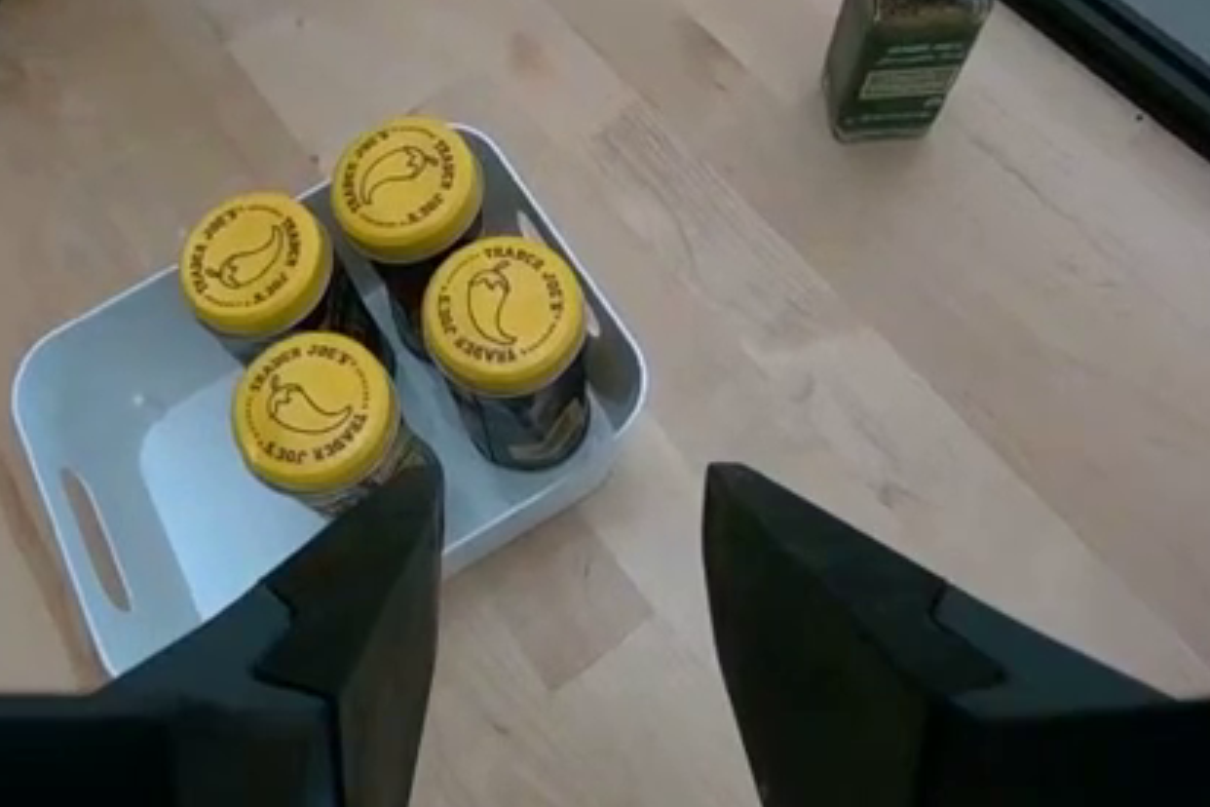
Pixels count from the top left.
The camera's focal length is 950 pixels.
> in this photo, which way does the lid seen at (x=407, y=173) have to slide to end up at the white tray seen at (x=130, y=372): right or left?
left
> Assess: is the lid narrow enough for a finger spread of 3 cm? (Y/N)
N
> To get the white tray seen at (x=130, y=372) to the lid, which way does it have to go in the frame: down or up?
up
